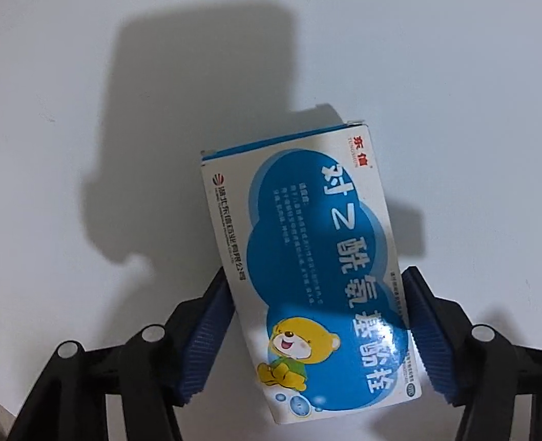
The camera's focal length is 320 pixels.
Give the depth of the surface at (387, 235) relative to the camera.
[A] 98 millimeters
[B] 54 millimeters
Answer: [A] 98 millimeters
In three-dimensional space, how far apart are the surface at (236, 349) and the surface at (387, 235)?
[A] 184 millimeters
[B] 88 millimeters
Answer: [B] 88 millimeters
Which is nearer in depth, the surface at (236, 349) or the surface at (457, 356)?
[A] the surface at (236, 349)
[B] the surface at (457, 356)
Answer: [B] the surface at (457, 356)
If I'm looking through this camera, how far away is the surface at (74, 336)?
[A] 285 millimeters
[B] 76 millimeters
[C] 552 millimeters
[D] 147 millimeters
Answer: [D] 147 millimeters
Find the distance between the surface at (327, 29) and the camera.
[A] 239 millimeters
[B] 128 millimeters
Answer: [B] 128 millimeters
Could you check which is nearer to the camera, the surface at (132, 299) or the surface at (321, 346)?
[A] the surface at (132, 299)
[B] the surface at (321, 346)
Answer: [B] the surface at (321, 346)
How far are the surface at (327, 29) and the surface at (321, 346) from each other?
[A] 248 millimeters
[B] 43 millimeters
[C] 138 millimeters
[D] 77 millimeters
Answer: [C] 138 millimeters
